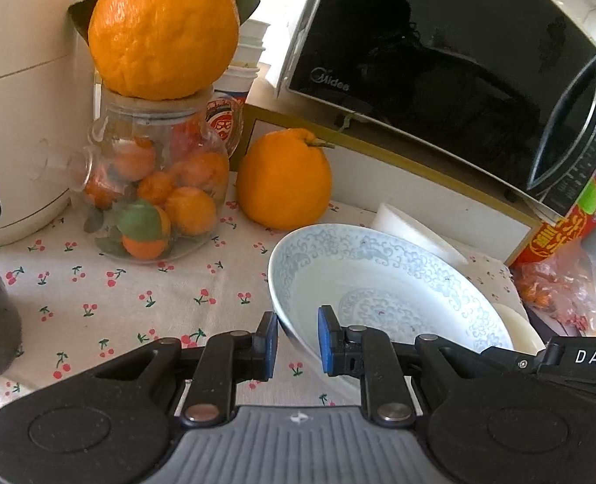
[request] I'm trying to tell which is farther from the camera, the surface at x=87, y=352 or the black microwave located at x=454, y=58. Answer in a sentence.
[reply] Between the surface at x=87, y=352 and the black microwave located at x=454, y=58, the one lying at greater depth is the black microwave located at x=454, y=58.
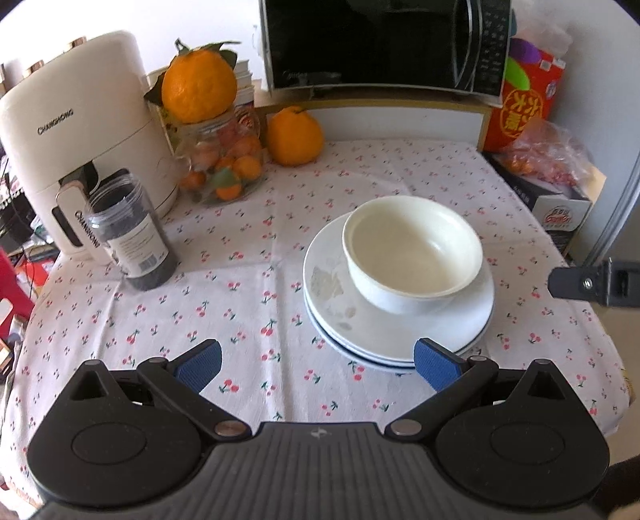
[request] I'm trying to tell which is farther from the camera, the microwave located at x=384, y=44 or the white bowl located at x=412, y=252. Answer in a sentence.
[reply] Between the microwave located at x=384, y=44 and the white bowl located at x=412, y=252, the one lying at greater depth is the microwave.
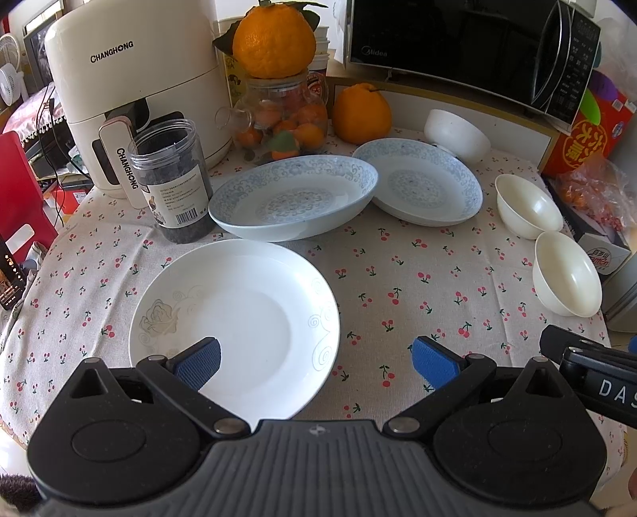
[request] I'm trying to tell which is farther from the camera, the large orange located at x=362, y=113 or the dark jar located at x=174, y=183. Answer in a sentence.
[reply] Between the large orange located at x=362, y=113 and the dark jar located at x=174, y=183, the one lying at greater depth is the large orange.
